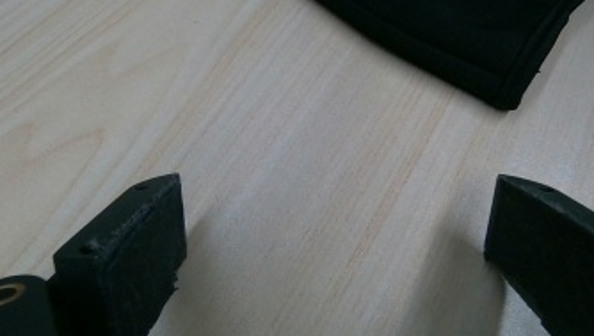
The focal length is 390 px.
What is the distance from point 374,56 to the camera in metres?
0.14

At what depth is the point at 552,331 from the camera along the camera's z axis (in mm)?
72

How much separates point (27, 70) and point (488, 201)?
156mm

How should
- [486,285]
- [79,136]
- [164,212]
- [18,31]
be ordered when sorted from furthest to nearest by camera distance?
[18,31] → [79,136] → [486,285] → [164,212]

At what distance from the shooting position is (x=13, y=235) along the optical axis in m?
0.11

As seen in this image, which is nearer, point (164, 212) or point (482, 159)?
point (164, 212)

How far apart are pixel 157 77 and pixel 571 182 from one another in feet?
0.44

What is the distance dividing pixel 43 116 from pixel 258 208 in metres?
0.08

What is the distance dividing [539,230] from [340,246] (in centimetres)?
4.8

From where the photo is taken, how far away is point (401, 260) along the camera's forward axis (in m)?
0.10

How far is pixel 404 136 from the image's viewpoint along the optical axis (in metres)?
0.12

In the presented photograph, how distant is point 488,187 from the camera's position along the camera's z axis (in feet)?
0.37

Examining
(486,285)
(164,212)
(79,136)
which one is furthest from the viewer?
(79,136)

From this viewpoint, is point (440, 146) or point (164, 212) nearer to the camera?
point (164, 212)

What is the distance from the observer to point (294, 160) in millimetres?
117

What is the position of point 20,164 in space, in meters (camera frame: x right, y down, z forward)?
(-0.083, -0.001, 0.117)

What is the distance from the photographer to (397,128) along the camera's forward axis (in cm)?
12.2

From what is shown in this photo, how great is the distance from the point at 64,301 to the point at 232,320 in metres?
0.04

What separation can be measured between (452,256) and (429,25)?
0.08m

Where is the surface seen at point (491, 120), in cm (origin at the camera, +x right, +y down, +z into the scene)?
(6.3, -1.5, 12.3)

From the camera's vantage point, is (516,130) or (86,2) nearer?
(516,130)

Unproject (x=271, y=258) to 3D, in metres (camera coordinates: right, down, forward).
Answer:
(-0.007, 0.024, 0.103)

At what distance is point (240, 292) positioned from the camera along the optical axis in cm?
10.0
